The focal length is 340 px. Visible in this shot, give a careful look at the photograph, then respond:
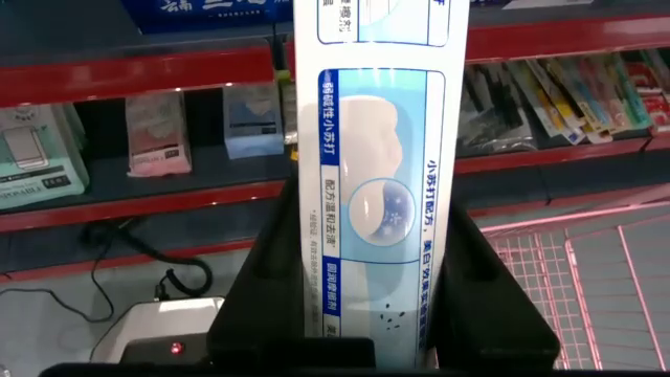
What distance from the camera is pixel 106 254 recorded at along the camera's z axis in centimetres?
109.1

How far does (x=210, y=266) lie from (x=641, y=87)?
131.8 centimetres

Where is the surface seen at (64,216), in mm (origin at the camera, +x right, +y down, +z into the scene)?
(-540, 52, 701)

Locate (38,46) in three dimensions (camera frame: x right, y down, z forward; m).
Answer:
(-0.265, -0.131, 0.313)

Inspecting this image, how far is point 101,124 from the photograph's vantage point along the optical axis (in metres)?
0.739

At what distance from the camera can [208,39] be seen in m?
0.327

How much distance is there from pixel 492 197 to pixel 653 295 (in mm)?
694

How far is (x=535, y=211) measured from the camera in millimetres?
1246

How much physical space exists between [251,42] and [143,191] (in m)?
0.509

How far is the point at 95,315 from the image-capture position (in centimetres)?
113.7

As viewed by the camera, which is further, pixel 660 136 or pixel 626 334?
pixel 626 334

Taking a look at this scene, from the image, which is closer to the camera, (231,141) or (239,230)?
(231,141)

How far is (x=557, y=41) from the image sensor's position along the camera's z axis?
1.239 ft

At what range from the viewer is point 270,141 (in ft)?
2.370

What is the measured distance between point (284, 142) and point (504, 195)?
837 mm

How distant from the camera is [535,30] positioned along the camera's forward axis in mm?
366

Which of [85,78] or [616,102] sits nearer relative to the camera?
[85,78]
